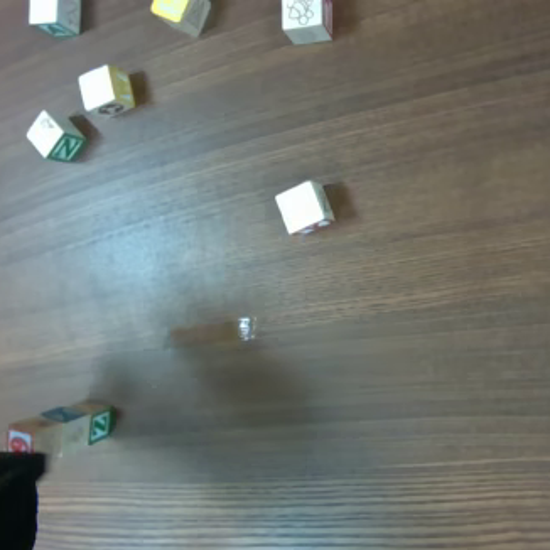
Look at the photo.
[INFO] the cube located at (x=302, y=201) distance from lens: 40.4 cm.
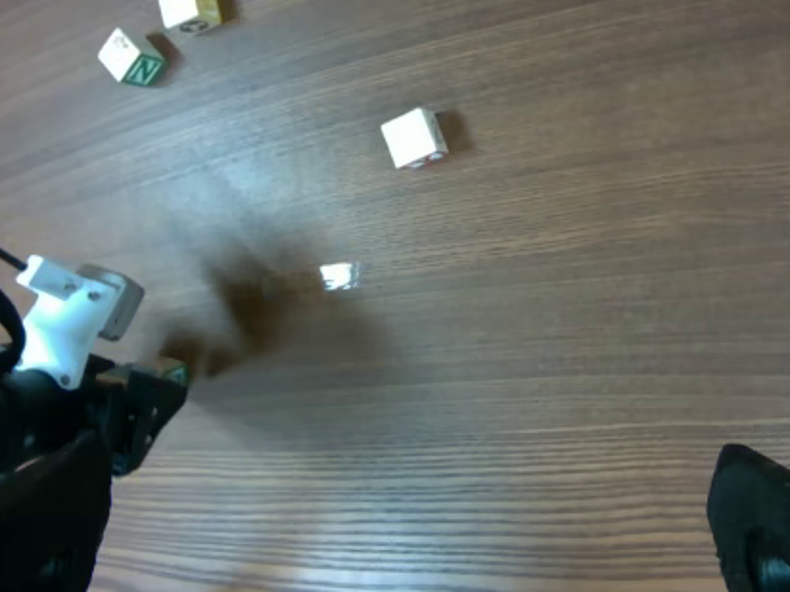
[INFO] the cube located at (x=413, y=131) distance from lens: 40.3 cm.
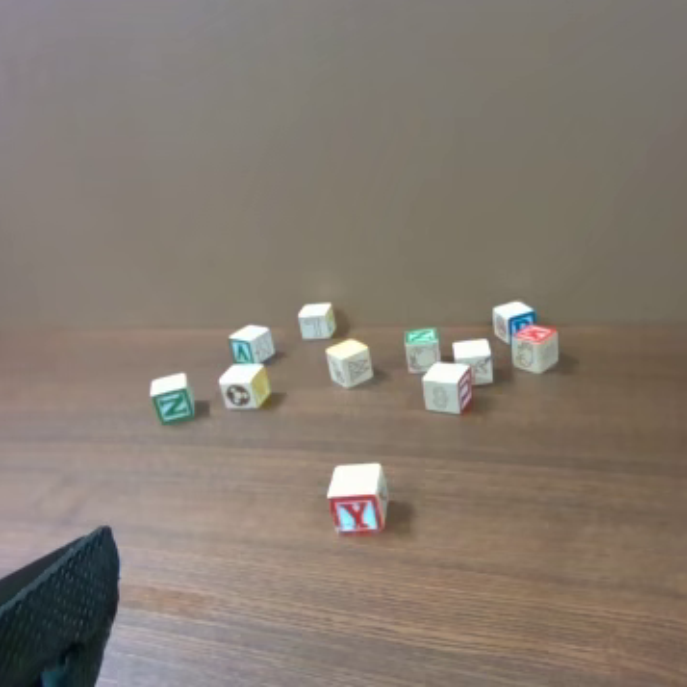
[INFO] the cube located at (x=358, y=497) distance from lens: 37.6 cm.
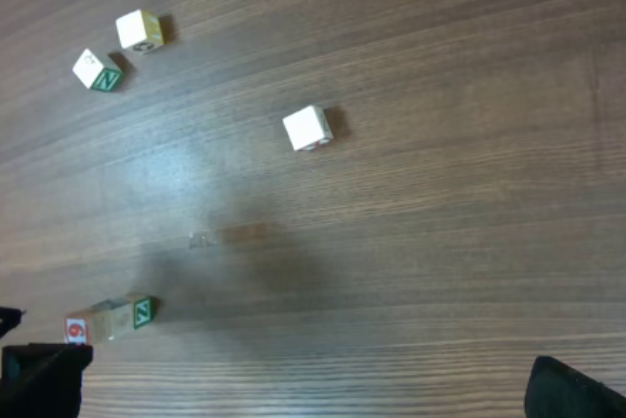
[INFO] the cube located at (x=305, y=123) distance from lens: 40.4 cm.
